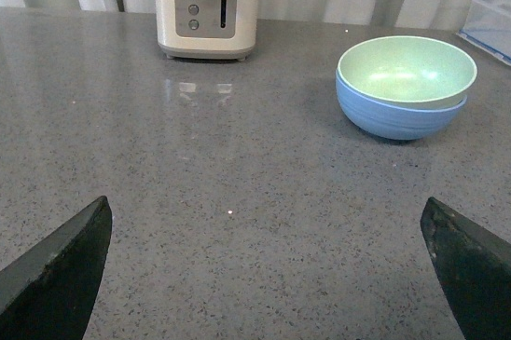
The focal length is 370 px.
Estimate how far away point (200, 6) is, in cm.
52.1
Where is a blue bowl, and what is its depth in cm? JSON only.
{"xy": [387, 121], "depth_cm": 37.7}
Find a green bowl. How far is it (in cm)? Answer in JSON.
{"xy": [420, 73], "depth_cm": 45.1}
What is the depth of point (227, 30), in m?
0.542
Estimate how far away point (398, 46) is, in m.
0.452
